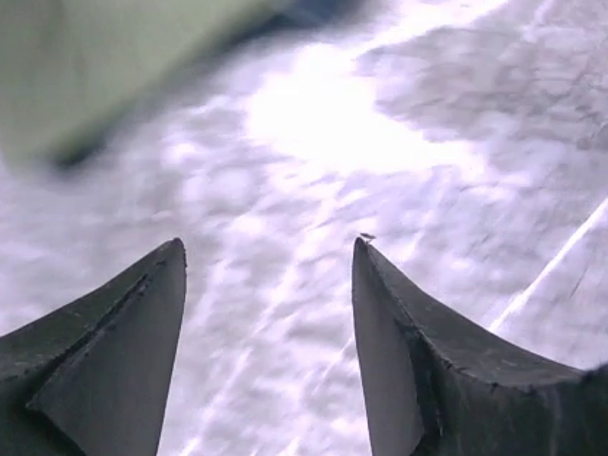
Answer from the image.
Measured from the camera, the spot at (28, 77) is 9.8 inches away.
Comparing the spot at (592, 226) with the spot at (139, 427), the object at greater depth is the spot at (592, 226).
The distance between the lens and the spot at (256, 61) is 8.0 inches.
